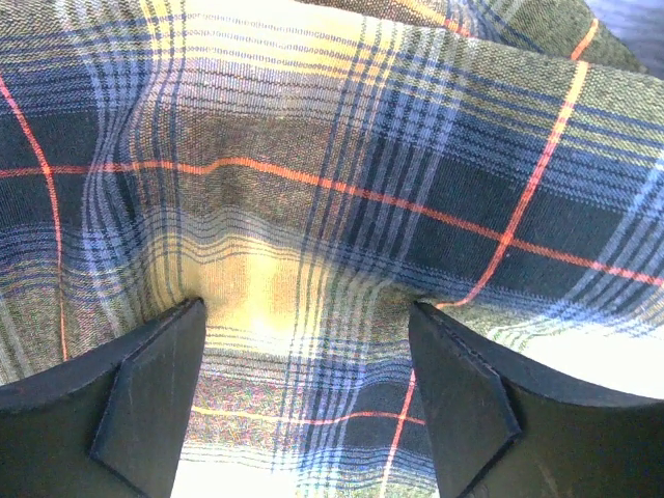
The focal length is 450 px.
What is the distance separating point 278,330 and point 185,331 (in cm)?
3.6

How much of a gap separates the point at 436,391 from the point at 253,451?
0.086m

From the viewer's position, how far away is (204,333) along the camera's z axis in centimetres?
14.2

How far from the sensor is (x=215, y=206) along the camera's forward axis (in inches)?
4.82

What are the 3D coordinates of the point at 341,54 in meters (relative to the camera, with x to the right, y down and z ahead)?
(0.002, -0.044, 0.102)

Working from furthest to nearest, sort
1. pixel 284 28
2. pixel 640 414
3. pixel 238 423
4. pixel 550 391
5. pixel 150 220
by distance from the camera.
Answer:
pixel 238 423 > pixel 150 220 > pixel 284 28 > pixel 550 391 > pixel 640 414

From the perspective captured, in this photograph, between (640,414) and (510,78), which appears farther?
(510,78)

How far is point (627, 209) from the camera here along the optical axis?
0.115m

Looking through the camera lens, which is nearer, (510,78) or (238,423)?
(510,78)

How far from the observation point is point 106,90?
0.103 meters

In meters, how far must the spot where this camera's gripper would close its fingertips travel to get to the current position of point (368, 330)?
0.023

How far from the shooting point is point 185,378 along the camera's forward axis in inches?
4.81

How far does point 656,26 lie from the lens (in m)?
0.134

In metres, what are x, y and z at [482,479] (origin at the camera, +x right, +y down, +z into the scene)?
(0.029, 0.044, 0.085)

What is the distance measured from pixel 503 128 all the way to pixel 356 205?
41 millimetres

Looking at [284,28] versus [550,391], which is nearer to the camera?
[550,391]

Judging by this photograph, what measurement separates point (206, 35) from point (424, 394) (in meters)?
0.108

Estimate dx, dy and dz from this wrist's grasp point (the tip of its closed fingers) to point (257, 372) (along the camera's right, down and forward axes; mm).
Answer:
(-17, 25, 7)

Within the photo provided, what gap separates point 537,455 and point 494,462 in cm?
1.7

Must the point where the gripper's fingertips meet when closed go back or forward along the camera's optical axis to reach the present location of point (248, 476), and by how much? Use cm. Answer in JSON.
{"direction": "forward", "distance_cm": 2.2}

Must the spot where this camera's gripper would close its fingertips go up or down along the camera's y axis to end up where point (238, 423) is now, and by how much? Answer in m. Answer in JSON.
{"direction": "down", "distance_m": 0.045}

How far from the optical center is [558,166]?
0.111 metres

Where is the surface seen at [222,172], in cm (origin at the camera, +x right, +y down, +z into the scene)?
(-2.9, -2.0, 11.6)

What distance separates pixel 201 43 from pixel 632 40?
0.406 feet

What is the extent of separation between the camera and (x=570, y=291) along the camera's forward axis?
126 millimetres

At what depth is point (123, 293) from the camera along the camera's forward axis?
0.126m

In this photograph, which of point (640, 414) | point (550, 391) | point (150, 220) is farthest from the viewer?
point (150, 220)
